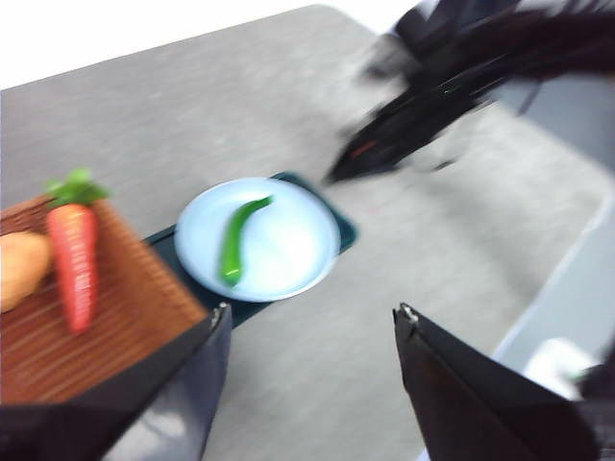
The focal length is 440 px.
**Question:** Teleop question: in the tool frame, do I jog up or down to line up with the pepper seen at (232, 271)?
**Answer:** down

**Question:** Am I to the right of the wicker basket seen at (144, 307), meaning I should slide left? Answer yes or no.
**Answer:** Yes.

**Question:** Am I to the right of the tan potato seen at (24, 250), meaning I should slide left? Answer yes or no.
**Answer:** Yes.

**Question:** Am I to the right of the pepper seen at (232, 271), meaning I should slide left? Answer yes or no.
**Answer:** Yes.

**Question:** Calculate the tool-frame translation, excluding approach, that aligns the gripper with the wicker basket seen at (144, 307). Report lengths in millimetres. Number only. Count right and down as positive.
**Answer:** [-185, 174]

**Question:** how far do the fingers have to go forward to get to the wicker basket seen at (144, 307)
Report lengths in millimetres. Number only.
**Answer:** 303

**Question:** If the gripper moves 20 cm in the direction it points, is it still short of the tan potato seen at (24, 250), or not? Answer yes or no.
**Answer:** Yes.

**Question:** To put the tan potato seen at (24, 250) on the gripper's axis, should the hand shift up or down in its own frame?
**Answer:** down

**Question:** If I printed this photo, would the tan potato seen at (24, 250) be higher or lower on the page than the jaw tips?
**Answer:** Higher.

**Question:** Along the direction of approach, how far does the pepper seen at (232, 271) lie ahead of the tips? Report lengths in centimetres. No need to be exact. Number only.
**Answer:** 36

